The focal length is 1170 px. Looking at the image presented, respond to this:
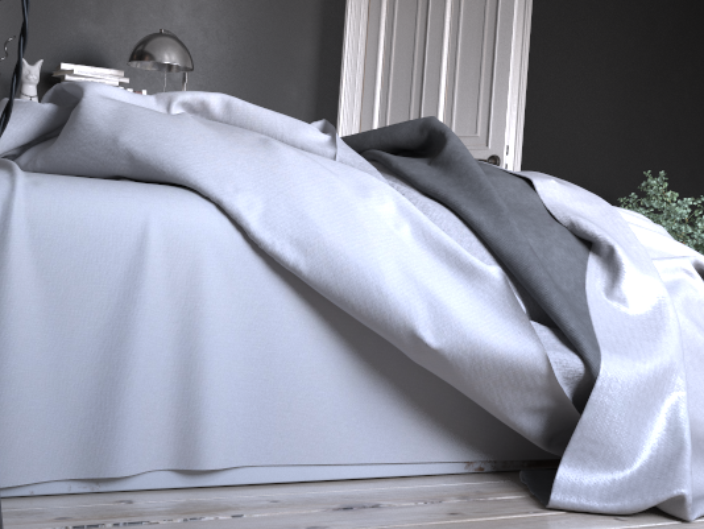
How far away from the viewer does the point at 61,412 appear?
2.12 m

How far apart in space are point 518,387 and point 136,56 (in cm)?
369

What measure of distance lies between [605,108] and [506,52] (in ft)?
6.47

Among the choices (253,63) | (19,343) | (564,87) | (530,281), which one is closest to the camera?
(19,343)

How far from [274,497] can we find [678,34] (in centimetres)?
685

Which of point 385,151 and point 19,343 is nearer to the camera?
point 19,343

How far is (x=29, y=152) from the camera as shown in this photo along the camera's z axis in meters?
2.50

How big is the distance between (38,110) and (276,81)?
421 centimetres

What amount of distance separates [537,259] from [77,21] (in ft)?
13.7

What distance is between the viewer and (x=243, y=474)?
233cm

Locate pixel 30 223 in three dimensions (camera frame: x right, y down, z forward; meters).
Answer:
(-0.57, -0.07, 2.07)

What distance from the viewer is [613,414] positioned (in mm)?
2345

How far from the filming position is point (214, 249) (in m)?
2.26

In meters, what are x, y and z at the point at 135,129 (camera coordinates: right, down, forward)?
(-0.44, -0.27, 2.35)

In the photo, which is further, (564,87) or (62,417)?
(564,87)

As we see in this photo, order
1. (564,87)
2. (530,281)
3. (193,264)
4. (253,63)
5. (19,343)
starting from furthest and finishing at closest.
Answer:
(564,87) → (253,63) → (530,281) → (193,264) → (19,343)

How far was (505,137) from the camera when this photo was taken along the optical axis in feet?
20.3

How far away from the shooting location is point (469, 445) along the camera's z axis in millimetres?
2612

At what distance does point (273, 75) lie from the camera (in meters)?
6.62

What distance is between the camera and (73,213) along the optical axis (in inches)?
83.3

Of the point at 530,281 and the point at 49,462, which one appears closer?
the point at 49,462

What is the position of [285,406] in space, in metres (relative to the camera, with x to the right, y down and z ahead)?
(-0.13, 0.29, 2.36)

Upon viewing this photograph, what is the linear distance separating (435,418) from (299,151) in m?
0.65
